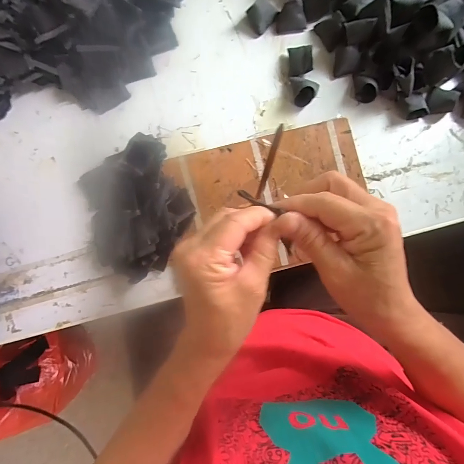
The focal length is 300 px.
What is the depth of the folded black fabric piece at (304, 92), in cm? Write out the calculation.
Edge pixels: (301, 76), (301, 108)
Physical size ≈ 4.2 cm
Apparent size = 108 − 76 = 32 px
Depth = focal length × physical size / apparent size = 300 × 4.2 / 32 = 39.4 cm
